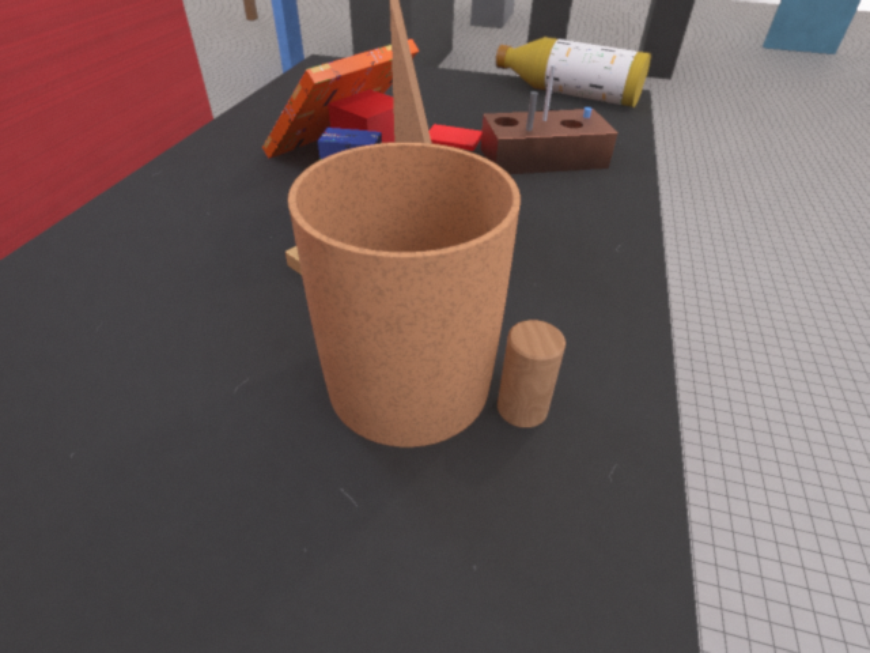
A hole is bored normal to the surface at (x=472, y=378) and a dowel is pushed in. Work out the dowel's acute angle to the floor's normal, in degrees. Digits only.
88

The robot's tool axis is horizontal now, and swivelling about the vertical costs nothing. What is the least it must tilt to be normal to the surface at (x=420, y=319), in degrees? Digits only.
0

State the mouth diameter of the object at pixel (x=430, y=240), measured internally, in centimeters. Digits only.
10.0

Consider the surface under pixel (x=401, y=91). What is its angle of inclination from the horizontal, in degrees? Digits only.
90

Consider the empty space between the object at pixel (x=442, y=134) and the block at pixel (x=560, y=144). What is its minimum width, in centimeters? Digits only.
0.6

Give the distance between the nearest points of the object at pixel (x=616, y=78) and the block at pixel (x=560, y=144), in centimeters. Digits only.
11.6

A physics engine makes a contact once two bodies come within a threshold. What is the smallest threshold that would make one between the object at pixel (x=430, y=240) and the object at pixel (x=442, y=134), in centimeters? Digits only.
28.9

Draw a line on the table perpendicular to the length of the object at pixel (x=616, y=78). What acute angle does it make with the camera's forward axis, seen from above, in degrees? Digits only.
28

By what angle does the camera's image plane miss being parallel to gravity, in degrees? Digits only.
43

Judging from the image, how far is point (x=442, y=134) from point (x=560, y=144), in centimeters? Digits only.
14.0

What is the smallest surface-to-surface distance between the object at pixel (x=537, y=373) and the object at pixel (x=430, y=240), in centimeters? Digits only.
0.5

